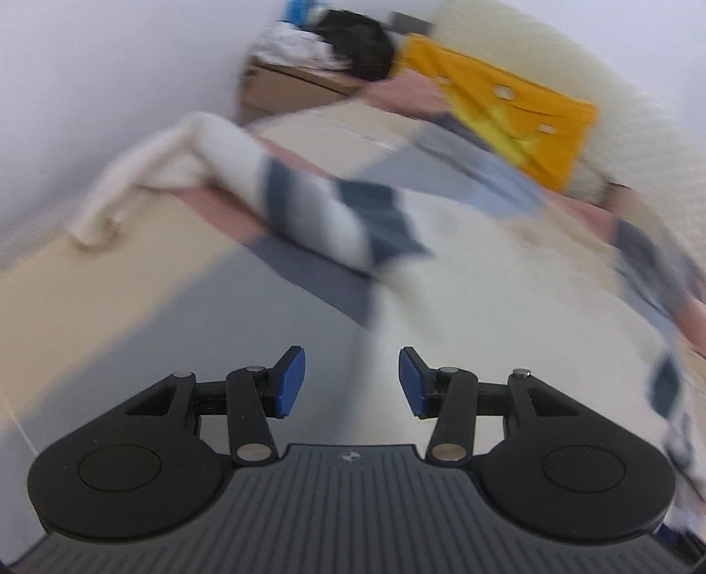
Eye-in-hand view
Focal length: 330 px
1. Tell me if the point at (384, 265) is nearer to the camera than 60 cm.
Yes
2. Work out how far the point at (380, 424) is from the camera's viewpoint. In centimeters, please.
Roughly 23.8 cm
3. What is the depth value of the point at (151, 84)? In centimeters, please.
Roughly 73.1 cm
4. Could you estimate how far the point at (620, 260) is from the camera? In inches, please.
Roughly 25.6 in
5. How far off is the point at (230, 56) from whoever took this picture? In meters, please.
Roughly 0.914 m
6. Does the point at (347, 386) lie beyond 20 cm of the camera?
Yes
